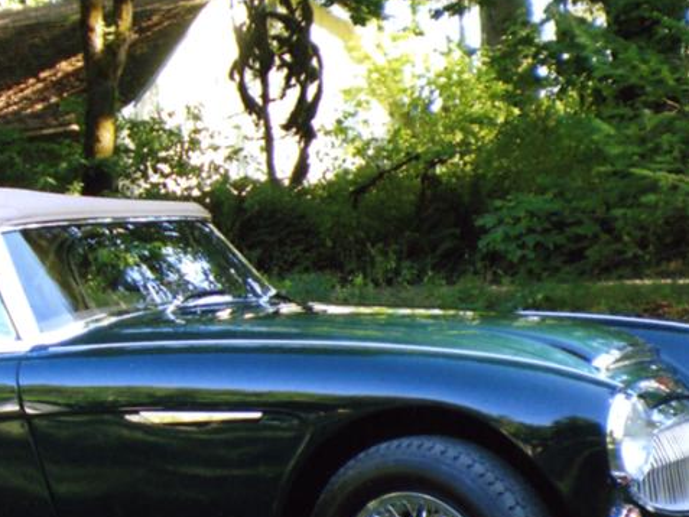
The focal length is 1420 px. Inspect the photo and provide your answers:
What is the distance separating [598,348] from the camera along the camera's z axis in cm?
436

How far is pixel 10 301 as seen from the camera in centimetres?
476

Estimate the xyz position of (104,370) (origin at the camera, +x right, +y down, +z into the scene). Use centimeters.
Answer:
(-75, 35, 440)

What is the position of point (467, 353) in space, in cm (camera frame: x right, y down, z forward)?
(34, 27, 406)

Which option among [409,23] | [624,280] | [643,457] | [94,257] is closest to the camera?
[643,457]

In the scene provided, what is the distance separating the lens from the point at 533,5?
16429 mm

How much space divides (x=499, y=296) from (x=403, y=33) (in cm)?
954

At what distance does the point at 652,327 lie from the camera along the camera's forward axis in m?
5.20

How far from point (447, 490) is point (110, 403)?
1113 mm

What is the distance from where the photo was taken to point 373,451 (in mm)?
4014

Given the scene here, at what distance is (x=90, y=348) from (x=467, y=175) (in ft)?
45.8

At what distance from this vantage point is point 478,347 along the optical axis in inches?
163

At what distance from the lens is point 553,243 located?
13.3 meters

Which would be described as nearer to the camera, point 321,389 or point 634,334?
point 321,389

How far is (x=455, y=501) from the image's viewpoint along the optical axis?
3886 millimetres

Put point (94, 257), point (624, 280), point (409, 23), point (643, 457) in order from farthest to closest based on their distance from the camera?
point (409, 23) → point (624, 280) → point (94, 257) → point (643, 457)

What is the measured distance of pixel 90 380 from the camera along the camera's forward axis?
4.40 m

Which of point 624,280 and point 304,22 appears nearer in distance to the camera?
point 624,280

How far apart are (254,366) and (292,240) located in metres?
14.3

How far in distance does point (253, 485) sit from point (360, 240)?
14.0m

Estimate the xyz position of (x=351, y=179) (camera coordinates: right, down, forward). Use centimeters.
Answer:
(9, -107, 1934)

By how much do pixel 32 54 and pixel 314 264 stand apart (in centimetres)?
993

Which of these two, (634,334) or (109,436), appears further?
(634,334)
